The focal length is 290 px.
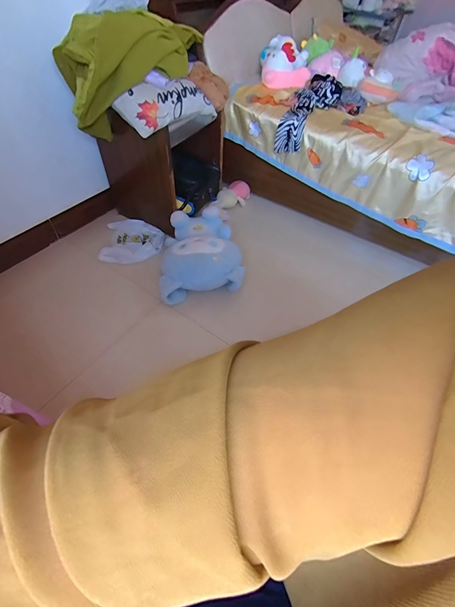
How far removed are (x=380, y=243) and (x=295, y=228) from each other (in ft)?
1.50

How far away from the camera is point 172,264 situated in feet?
3.85

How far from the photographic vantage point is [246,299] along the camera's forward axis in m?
1.28

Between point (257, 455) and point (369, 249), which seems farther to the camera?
point (369, 249)

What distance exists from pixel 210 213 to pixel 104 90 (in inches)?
22.45

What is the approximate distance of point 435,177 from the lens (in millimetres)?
1156

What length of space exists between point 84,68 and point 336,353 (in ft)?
4.12

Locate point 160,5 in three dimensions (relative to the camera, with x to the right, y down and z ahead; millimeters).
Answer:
(-287, -1270, 1248)

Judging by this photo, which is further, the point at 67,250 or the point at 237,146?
the point at 237,146

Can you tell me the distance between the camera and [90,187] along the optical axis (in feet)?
4.64

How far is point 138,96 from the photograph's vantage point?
3.278 feet

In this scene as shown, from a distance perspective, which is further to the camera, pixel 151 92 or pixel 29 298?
pixel 29 298

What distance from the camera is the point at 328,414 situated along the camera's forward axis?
0.09 meters

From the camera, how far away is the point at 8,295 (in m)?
1.13

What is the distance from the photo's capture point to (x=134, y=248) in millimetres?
1357

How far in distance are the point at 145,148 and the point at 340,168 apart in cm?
87.2

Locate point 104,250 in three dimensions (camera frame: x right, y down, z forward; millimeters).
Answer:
(-564, -244, 1329)

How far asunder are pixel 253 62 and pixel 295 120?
2.007 feet

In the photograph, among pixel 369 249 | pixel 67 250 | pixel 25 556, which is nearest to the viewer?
pixel 25 556

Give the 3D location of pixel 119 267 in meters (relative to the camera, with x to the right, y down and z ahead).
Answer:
(-0.483, -0.161, 1.291)

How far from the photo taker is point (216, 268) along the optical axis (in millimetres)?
1146

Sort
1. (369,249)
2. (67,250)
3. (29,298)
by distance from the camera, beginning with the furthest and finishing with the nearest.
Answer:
1. (369,249)
2. (67,250)
3. (29,298)

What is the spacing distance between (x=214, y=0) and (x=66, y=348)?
1839 millimetres
